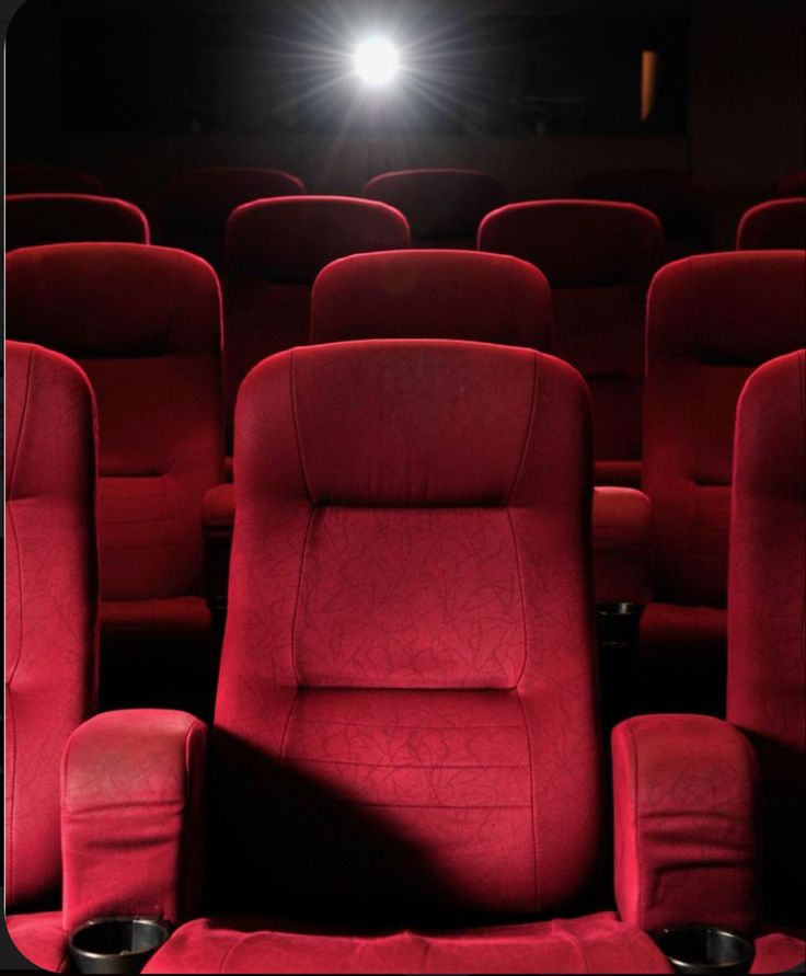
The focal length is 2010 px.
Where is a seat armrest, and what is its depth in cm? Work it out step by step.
Position in the image: (131, 816)
Edge pixels: (123, 913), (145, 709)
Apparent size = √((145 - 123)² + (913 - 709)²) = 205 px
True size ≈ 24.7 cm
Distance = focal length × true size / apparent size = 2010 × 24.7 / 205 = 242.2 cm
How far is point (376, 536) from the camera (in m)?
2.699
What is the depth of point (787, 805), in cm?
263.1
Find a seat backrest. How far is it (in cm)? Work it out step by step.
Position in the image: (407, 633)
Edge pixels: (399, 922), (416, 340)
Apparent size = √((416 - 399)² + (922 - 340)²) = 582 px
True size ≈ 76.7 cm
Distance = focal length × true size / apparent size = 2010 × 76.7 / 582 = 264.9 cm
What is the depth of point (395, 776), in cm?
260.0
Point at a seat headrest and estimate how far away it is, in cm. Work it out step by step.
Position in the image: (406, 422)
Edge pixels: (235, 425), (584, 415)
Apparent size = √((584 - 235)² + (425 - 415)²) = 349 px
True size ≈ 46.5 cm
Distance = focal length × true size / apparent size = 2010 × 46.5 / 349 = 267.8 cm
